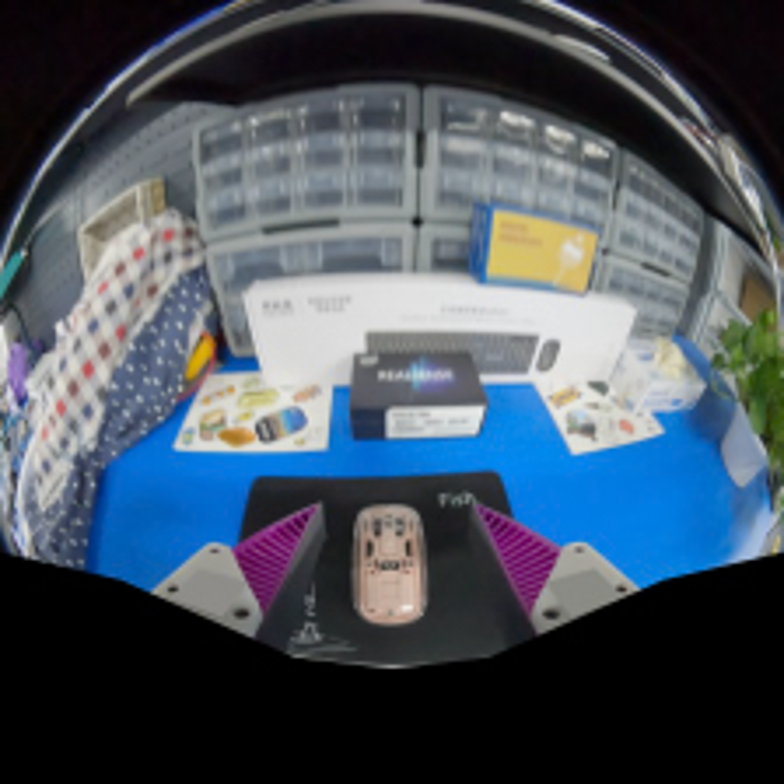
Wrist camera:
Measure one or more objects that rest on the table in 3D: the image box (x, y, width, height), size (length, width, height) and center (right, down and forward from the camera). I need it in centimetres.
- black RealSense box: [350, 354, 136, 87], [14.3, 8.8, 5.6], [2.7, 0.8, 35.2] cm

